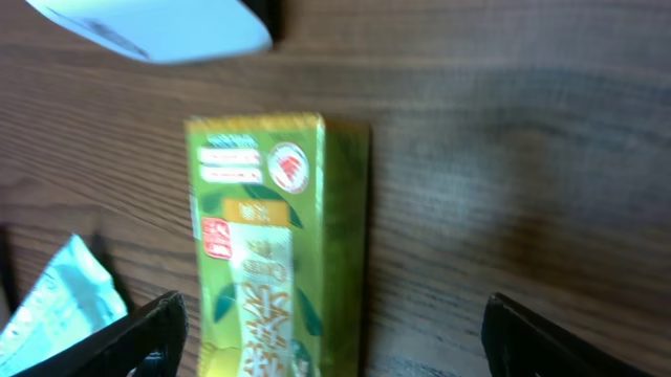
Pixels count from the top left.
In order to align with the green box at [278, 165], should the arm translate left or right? left
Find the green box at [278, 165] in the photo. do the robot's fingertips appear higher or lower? lower
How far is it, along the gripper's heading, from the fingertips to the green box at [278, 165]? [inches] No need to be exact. 1
